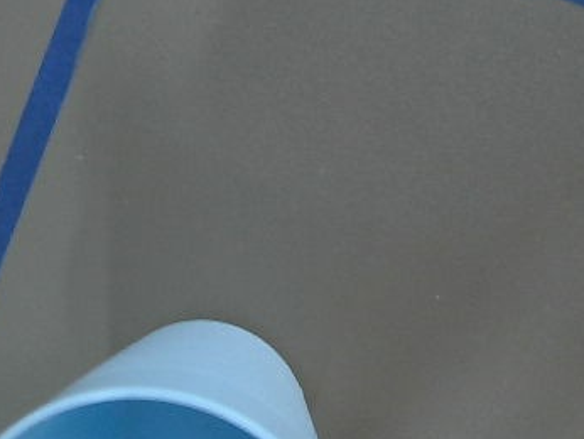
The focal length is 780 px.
- nearer the camera? the point at [405, 134] or the point at [230, 370]
Use a full sentence.
- When the point at [405, 134] and the point at [230, 370] are compared by distance to the camera, the closer is the point at [230, 370].
- i need the depth for the point at [495, 323]
(Unit: centimeters) A rough figure will do. Use a full sentence.
- The distance from the camera to the point at [495, 323] is 22 centimetres.
- Estimate the camera's range to the point at [203, 412]. (Unit: centimeters) A rough figure will do. Use a full sentence.
- The image puts the point at [203, 412] at a depth of 23 centimetres.
- Range to the point at [191, 174] (centimeters)? A rough figure will do. Use a full sentence.
- From the look of it, the point at [191, 174] is 22 centimetres from the camera.
- What's the depth of the point at [481, 262] in this frame (centimeters)? A rough figure will do. Use a full sentence.
- The point at [481, 262] lies at roughly 22 centimetres from the camera.
- Let me know the depth of the point at [576, 318]. (Unit: centimeters) A rough figure will do. Use a full sentence.
- The distance between the lens and the point at [576, 318] is 22 centimetres.
- Estimate the distance that separates the point at [481, 262] and the point at [203, 412]. (Unit: centimeters) A rough figure will do. Use a full sentence.
- distance from the point at [481, 262] to the point at [203, 412] is roughly 9 centimetres
- Could you tell me how far apart the point at [191, 174] and the point at [576, 318] really are (centimeters)? A rough figure will do. Use a full sentence.
- The actual distance between the point at [191, 174] and the point at [576, 318] is close to 11 centimetres.
